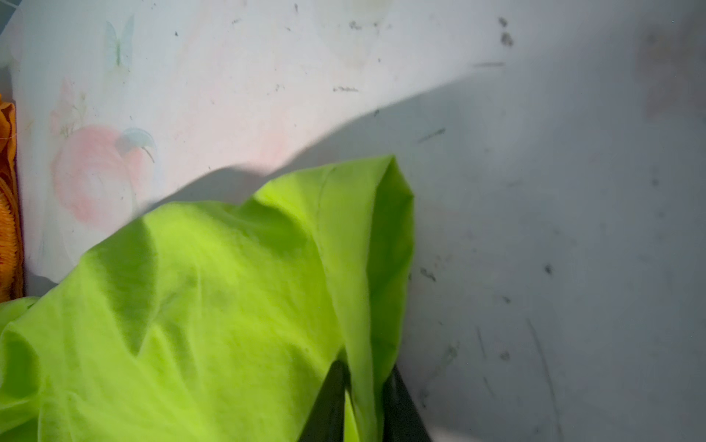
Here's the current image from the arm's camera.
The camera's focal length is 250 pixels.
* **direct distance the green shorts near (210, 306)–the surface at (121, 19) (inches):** 7.8
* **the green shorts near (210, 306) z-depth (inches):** 4.6
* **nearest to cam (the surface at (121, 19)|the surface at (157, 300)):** surface at (157, 300)
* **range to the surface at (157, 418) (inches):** 5.5
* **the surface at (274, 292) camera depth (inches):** 4.2
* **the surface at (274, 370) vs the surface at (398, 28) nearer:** surface at (398, 28)
